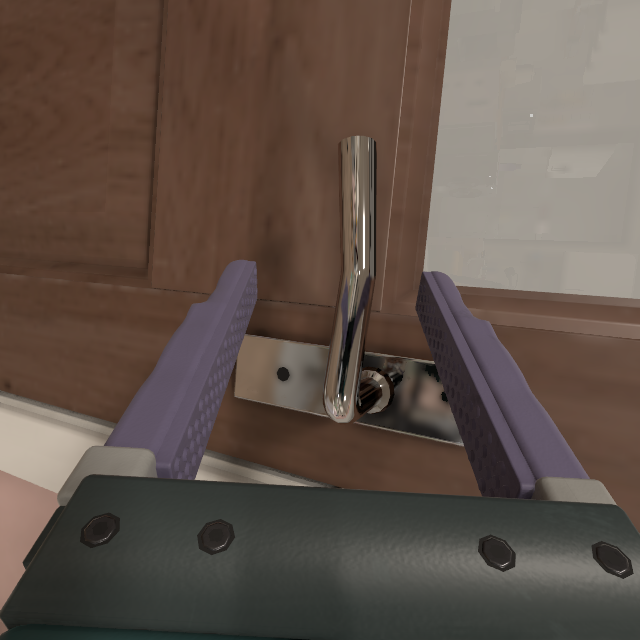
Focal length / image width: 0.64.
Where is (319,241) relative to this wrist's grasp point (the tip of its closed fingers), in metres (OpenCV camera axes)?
(-0.007, -0.032, 0.076)

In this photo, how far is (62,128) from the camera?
334 millimetres

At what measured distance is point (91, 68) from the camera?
31.9 centimetres

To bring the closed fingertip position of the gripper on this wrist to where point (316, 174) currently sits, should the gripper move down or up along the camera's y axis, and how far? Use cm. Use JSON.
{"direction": "up", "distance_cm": 7.1}

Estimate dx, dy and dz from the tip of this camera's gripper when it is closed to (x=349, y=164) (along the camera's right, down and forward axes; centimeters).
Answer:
(0.5, -5.0, 0.3)

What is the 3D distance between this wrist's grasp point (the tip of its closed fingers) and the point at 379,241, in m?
0.073

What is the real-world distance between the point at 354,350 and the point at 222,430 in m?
0.144

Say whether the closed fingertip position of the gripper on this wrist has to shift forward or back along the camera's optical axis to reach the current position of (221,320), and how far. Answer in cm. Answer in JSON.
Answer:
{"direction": "back", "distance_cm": 4.5}

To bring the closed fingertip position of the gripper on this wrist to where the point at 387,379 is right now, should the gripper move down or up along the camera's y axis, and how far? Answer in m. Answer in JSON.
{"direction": "down", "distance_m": 0.046}

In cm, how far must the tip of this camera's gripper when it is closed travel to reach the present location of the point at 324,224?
8.6

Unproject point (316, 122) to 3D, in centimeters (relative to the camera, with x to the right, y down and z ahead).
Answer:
(-0.2, -11.5, 24.2)

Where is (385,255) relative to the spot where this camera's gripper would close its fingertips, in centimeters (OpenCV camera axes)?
(2.9, -2.1, 6.1)

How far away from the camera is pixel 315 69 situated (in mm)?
242

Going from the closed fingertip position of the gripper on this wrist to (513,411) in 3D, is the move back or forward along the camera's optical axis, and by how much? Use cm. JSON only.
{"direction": "back", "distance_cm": 7.4}

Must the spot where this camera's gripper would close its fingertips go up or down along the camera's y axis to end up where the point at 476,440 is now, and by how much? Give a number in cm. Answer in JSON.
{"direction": "down", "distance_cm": 4.3}

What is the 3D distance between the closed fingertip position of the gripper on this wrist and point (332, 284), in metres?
0.074

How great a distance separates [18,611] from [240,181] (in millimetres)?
250

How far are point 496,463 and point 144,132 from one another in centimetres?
32.5

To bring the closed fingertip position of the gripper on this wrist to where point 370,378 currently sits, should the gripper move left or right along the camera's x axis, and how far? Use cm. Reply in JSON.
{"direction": "right", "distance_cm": 2.0}

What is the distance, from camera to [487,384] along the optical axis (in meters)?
0.103
